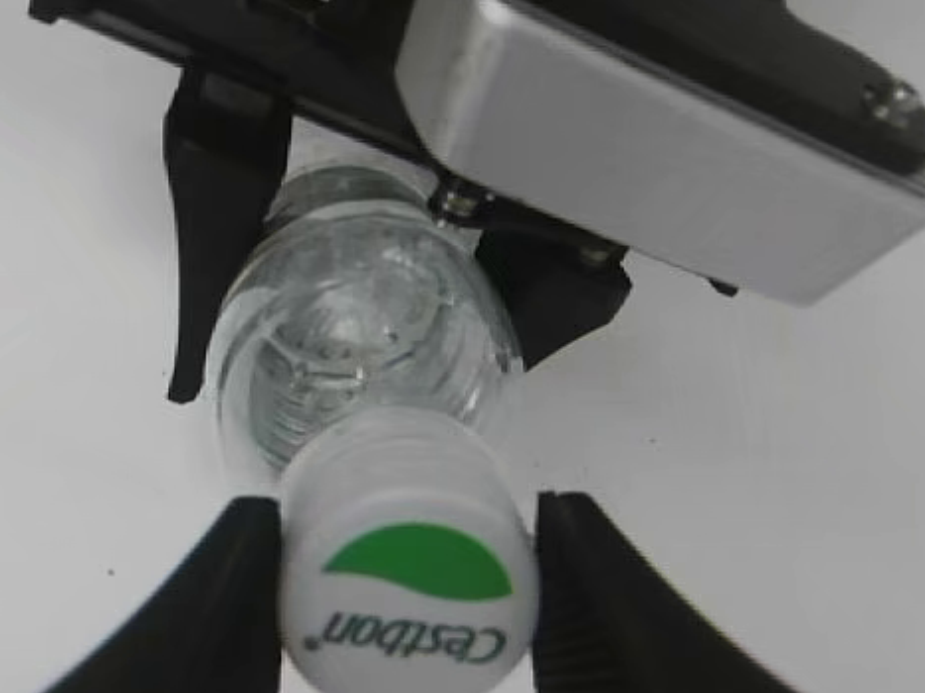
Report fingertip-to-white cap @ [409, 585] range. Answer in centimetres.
1.3 centimetres
